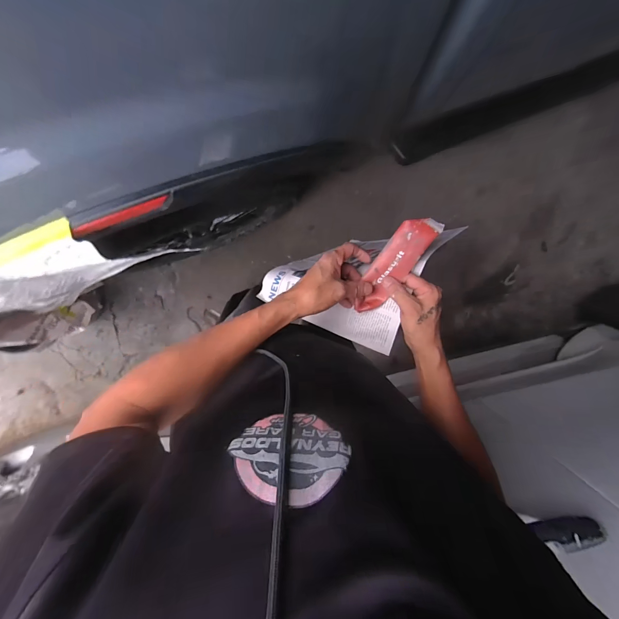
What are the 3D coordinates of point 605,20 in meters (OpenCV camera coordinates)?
(0.740, -0.722, 0.768)

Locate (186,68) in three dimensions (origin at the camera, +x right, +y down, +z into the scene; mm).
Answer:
(-198, -386, 493)

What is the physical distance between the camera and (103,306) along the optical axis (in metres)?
1.292

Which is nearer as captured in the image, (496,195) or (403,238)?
(403,238)

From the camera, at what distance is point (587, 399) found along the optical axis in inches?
27.83

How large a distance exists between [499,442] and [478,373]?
10.95 inches

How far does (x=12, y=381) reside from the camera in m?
1.400

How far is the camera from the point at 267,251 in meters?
1.341

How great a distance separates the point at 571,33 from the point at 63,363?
2.104m

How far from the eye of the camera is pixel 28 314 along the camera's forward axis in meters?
0.649

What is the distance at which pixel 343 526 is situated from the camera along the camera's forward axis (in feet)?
0.586

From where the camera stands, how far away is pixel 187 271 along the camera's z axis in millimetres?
1324

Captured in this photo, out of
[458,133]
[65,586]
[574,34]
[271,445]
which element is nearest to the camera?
[65,586]

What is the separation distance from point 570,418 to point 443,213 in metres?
0.988

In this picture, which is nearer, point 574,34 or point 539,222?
point 574,34

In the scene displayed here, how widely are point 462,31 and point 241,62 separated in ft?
1.056

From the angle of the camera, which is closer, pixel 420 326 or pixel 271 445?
pixel 271 445

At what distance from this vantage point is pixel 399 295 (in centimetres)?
45.3

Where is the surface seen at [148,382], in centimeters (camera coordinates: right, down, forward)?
(-17.3, 7.8, 33.0)

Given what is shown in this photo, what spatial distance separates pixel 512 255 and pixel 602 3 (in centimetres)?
92.0

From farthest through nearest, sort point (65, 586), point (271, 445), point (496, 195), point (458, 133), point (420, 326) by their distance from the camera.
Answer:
point (496, 195), point (458, 133), point (420, 326), point (271, 445), point (65, 586)

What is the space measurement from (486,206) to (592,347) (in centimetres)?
70.7

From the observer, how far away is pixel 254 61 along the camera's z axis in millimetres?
483
